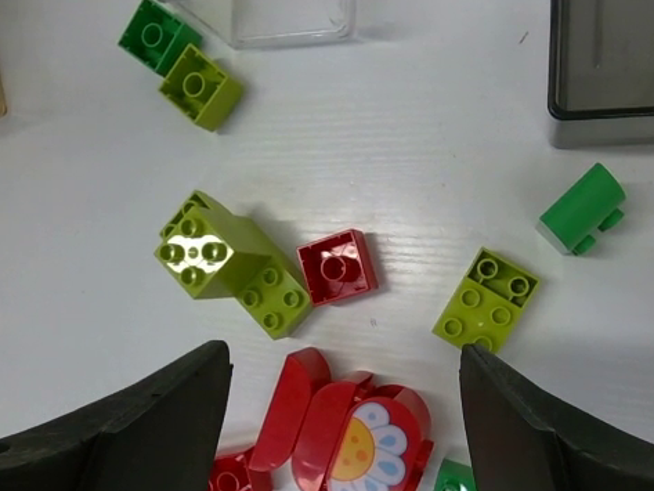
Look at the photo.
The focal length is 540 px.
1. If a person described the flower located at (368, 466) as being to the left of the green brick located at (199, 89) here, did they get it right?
No
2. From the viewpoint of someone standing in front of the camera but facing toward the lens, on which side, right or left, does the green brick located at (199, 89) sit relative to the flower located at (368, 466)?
Right
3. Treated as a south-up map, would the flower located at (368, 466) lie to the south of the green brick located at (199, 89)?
No
